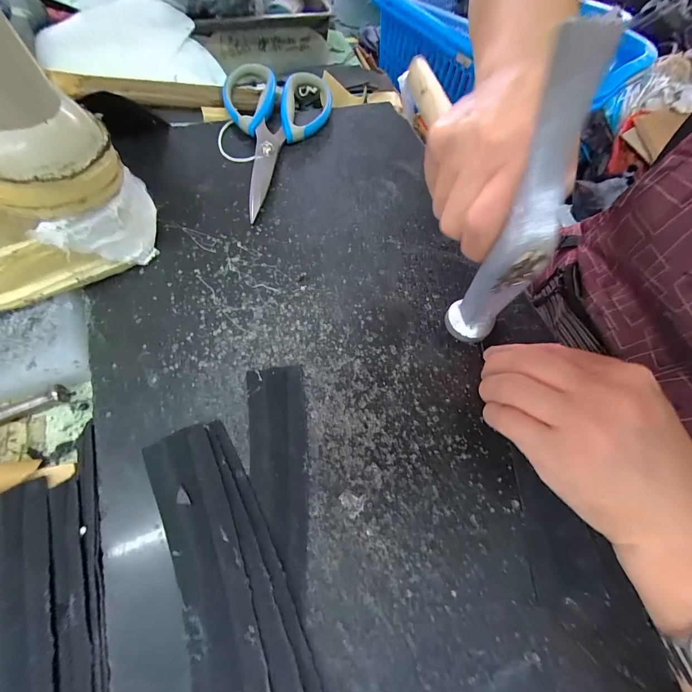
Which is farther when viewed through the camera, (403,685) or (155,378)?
(155,378)

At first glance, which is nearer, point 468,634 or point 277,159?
point 468,634

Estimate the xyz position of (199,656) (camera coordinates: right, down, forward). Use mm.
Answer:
(-64, 137, 138)

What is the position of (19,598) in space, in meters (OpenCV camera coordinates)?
(-0.160, 0.124, 0.153)

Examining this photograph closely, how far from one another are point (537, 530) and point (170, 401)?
8.73 inches

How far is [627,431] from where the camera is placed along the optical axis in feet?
0.438

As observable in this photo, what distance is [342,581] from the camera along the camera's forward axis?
158 millimetres

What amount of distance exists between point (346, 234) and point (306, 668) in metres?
0.259

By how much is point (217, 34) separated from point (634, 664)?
0.547 metres

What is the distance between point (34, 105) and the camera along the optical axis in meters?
0.146

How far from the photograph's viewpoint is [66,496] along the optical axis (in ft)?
0.570

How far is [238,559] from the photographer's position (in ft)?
0.496

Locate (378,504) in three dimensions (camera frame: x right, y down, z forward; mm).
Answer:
(18, 88, 174)

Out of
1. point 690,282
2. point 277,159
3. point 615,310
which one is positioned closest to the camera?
point 690,282

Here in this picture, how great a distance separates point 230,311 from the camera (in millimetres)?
213

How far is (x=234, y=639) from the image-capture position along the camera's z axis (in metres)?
0.139

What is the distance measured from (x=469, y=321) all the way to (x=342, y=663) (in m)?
0.185

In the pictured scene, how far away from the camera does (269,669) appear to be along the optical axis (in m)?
0.137

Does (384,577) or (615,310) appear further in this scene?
(615,310)

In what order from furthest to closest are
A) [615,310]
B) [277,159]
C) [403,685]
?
[277,159] → [615,310] → [403,685]

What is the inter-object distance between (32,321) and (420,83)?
0.322 m

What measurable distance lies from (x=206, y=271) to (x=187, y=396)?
9.2cm

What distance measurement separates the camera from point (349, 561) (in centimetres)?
16.1
